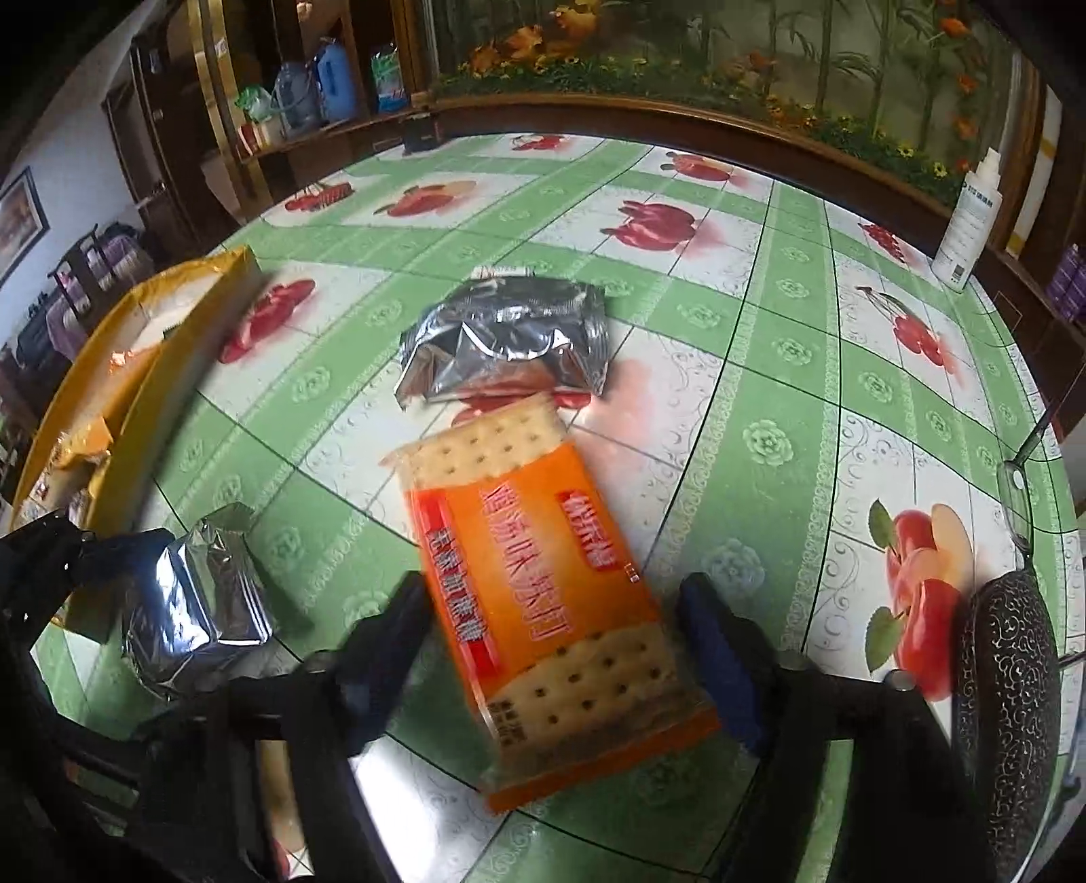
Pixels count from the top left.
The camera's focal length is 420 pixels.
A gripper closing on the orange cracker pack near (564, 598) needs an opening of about 5 cm.
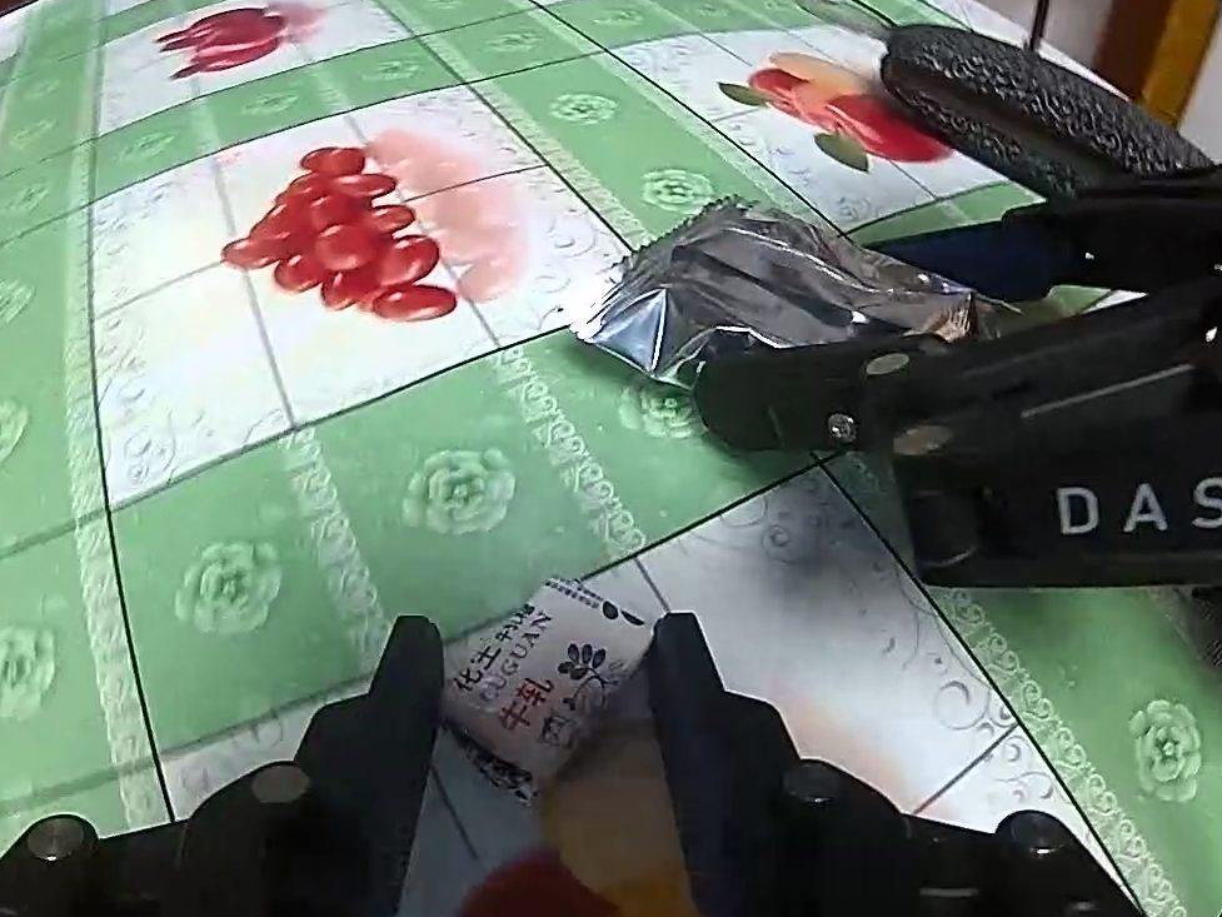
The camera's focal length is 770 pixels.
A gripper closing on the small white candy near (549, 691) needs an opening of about 2 cm.
